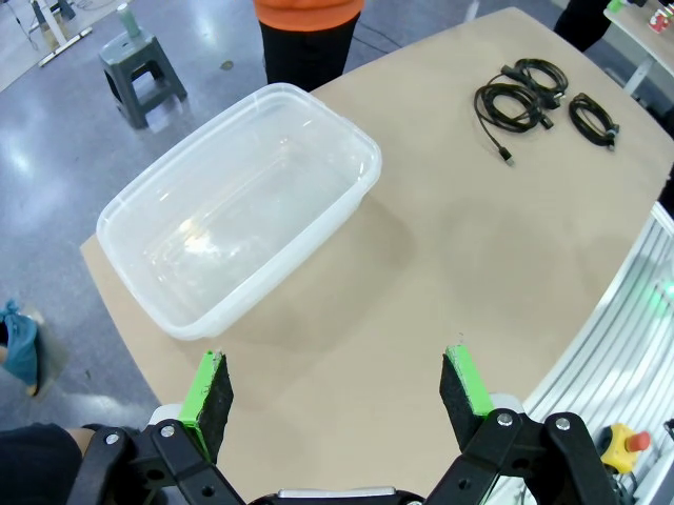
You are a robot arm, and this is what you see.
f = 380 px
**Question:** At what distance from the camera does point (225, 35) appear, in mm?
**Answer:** Close to 2029 millimetres.

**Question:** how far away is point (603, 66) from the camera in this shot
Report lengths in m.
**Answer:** The camera is 2.128 metres from point (603, 66).

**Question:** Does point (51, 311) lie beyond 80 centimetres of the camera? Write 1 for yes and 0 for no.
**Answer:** 1

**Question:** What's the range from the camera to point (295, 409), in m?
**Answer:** 0.446 metres or so.

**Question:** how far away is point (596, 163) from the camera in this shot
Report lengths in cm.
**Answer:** Maybe 61.4 centimetres.

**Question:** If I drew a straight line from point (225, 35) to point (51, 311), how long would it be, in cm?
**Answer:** I get 185.6 centimetres.

